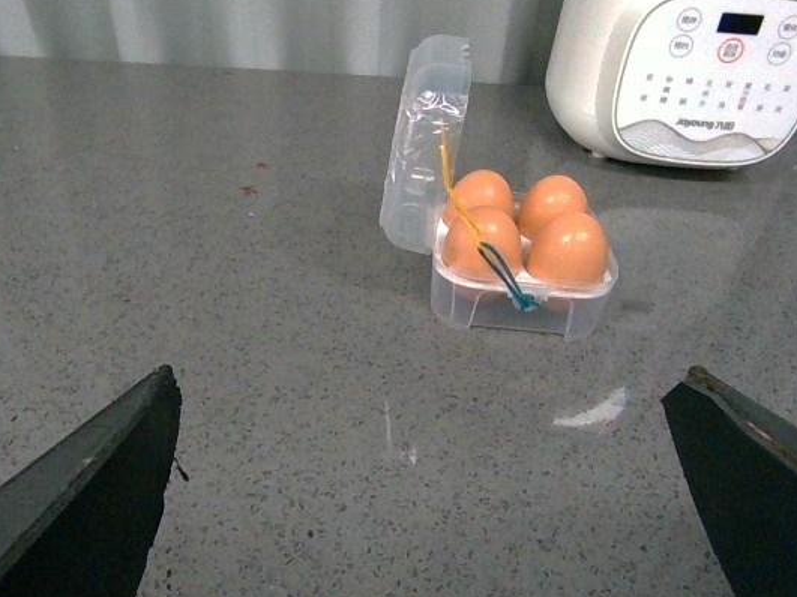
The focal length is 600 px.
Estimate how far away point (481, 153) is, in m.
0.548
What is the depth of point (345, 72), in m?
0.758
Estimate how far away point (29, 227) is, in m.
0.401
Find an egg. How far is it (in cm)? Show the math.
Position in the image: (569, 249)
Edge pixels: (531, 245), (608, 251)
Apparent size = √((608 - 531)² + (251 - 245)²) = 77 px
Physical size ≈ 3.9 cm
Distance from the camera = focal length × physical size / apparent size = 600 × 3.9 / 77 = 30.4 cm
